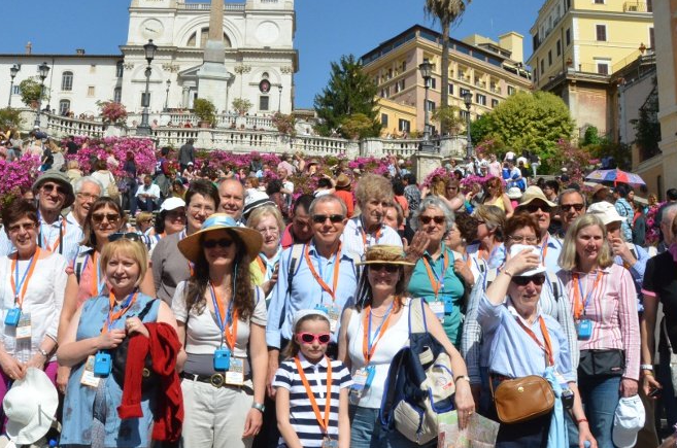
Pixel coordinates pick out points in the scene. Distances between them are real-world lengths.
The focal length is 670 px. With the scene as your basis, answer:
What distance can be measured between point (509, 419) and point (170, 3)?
243ft

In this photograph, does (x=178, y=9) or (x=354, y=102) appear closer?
(x=354, y=102)

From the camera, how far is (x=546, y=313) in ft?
14.0

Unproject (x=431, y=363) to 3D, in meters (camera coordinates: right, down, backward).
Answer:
(0.52, 0.79, -3.96)

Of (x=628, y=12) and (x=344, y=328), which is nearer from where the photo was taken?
(x=344, y=328)

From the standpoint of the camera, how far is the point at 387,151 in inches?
1415

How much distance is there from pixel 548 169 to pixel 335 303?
3459 centimetres

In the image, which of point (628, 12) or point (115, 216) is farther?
point (628, 12)

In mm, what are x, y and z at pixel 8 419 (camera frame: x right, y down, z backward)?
(-2140, 1271, -4276)

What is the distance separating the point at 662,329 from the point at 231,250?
318 cm

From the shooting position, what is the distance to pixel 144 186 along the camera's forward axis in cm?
1584

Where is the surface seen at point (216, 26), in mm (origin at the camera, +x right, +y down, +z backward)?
(-10662, -17376, -57660)

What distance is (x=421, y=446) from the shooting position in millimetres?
4083

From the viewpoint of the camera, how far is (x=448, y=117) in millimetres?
43867

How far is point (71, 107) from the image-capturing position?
72.8m

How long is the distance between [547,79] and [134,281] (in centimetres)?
5830

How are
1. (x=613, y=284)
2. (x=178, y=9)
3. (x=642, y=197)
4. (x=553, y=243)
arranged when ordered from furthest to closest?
(x=178, y=9), (x=642, y=197), (x=553, y=243), (x=613, y=284)

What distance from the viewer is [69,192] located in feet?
19.1

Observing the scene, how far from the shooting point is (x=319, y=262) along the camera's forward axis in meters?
4.88

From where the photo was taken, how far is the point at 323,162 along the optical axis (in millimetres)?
30527

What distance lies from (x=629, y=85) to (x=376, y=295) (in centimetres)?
3884

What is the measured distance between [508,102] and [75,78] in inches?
2006

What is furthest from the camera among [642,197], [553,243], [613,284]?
[642,197]
